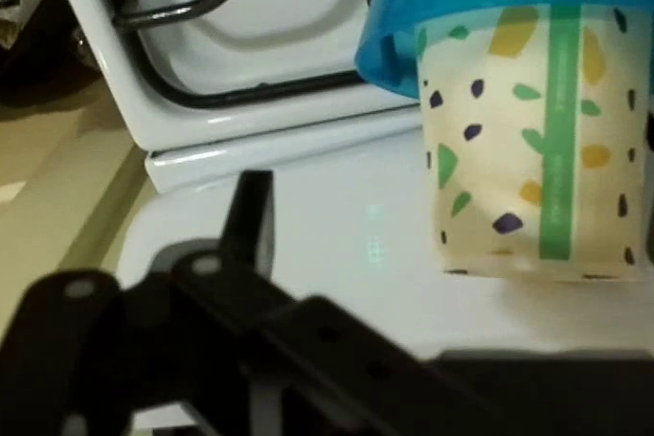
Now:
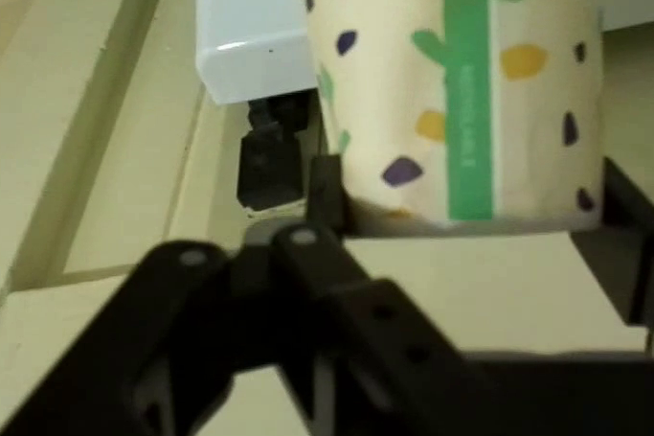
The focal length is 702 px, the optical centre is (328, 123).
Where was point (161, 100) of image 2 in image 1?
hidden
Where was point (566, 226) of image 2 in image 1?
moved
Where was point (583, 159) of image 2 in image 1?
moved
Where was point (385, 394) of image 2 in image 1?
on the gripper
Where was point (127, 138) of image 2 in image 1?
hidden
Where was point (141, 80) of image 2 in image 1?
hidden
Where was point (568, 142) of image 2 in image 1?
moved
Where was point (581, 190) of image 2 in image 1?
moved
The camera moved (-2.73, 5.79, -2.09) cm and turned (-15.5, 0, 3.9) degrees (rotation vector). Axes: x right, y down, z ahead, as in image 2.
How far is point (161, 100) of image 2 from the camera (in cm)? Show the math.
Match in image 1: hidden, so can't triangulate
Depth by eye: about 41.3 cm
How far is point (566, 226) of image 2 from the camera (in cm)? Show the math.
Match in image 1: it moved, so can't triangulate
Depth by eye: about 14.0 cm
